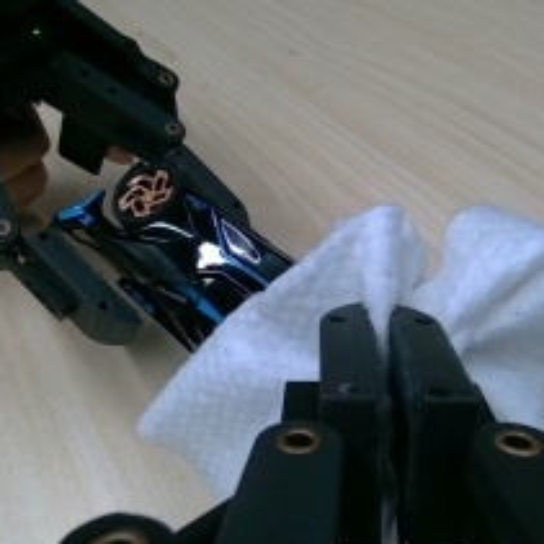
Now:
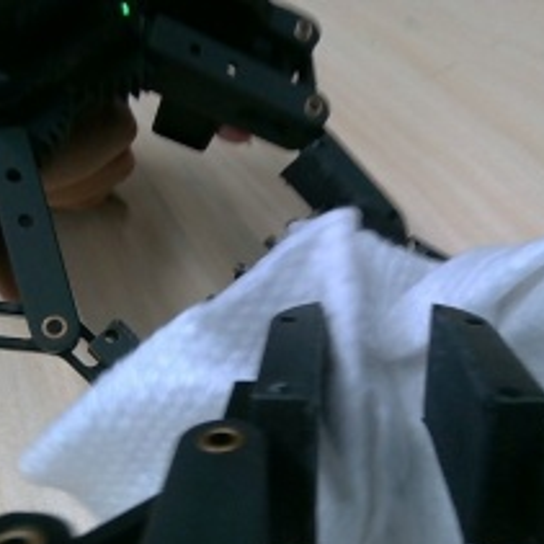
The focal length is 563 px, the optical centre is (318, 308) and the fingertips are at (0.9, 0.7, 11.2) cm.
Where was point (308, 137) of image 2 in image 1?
[168, 150]
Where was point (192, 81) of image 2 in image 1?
[82, 94]
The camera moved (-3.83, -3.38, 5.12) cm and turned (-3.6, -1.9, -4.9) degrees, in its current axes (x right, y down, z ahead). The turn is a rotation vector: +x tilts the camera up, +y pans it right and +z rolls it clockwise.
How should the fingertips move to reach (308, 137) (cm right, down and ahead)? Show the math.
In image 1: (168, 150)
Lens distortion: small
With the camera's turn undone = (168, 150) rotated by (3.6, 1.9, 4.9) degrees = (201, 101)
Parallax in x = 201 - 308 = -107 px
Pixels from centre = 201 - 318 = -117 px
Depth = (focal length × move right - pixels from centre × move ahead) / parallax = (563 × (-3.83) - (-117) × 5.12) / (-107) = (-2156.29 - (-599.04)) / (-107) = -1557.25 / (-107) = 14.6 cm
Right of the camera = (x - centre x) × depth / focal length = (308 - 318) × 14.6 / 563 = -0.3 cm
Down from the camera = (y - centre y) × depth / focal length = (137 - 308) × 14.6 / 563 = -4.4 cm
Offset = (right, down, depth) - fingertips = (-0.3, -4.4, 14.6) - (0.9, 0.7, 11.2) = (-1.2, -5.1, 3.4) cm
Between the fingers? no
